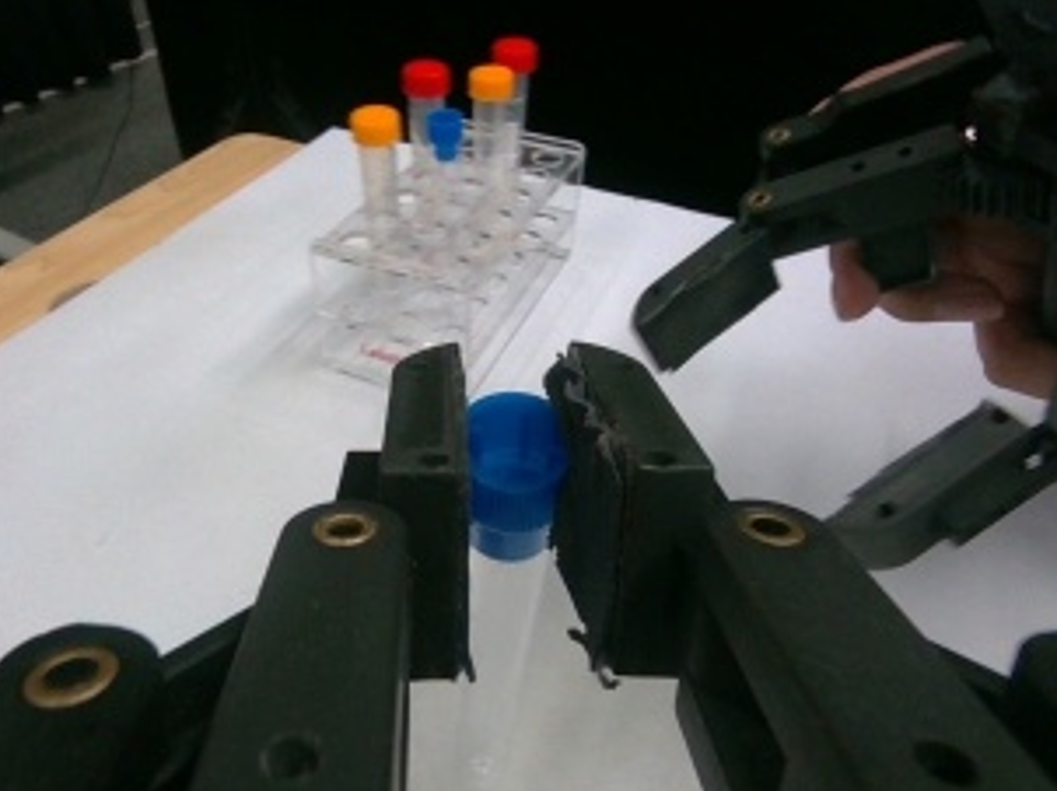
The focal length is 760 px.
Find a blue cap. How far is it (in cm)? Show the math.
Position in the image: (516, 442)
Endpoints: (518, 393), (518, 558)
Span in pixels = 558 - 393 = 165 px
True span ≈ 2.2 cm
Distance from the camera = focal length * true span / span in pixels = 760 * 2.2 / 165 = 10.1 cm
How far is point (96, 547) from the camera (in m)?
0.307
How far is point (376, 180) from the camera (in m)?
0.346
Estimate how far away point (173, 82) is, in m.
1.418
